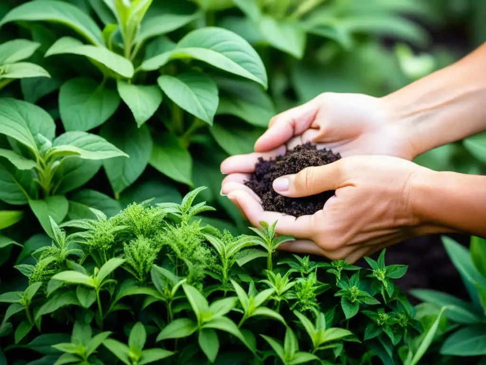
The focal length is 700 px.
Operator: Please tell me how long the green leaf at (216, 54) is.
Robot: 0.113 m
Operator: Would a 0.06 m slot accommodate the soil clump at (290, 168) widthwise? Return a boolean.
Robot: false
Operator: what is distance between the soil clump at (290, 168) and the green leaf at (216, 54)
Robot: 0.134 m
